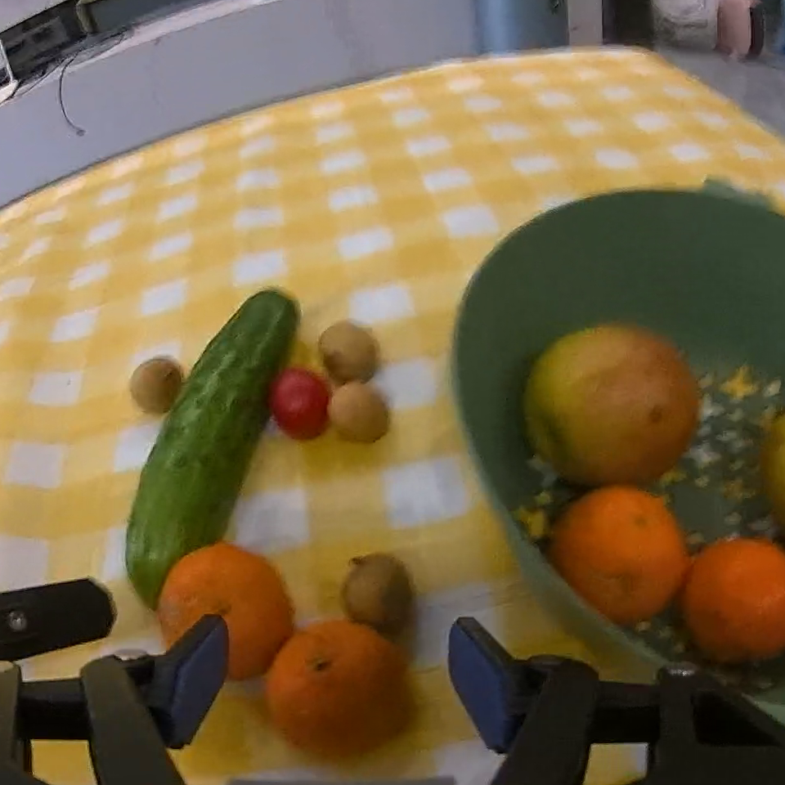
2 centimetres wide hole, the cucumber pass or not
No
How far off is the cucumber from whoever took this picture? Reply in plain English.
In this image, the depth of the cucumber is roughly 22.6 centimetres.
